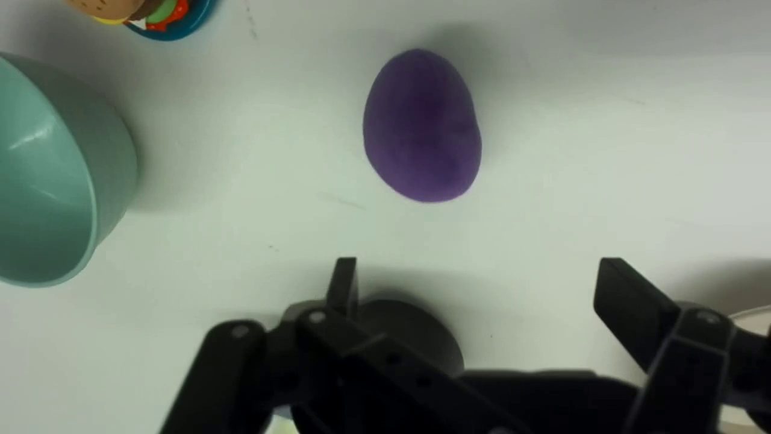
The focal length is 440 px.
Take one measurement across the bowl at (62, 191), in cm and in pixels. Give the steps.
Actual size ≈ 13.4 cm
Opposite edges: (68, 76), (68, 279)
Size in pixels = 279 - 76 = 203 px
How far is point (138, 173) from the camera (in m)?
0.360
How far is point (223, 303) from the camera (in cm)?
39.5
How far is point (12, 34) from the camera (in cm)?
33.6
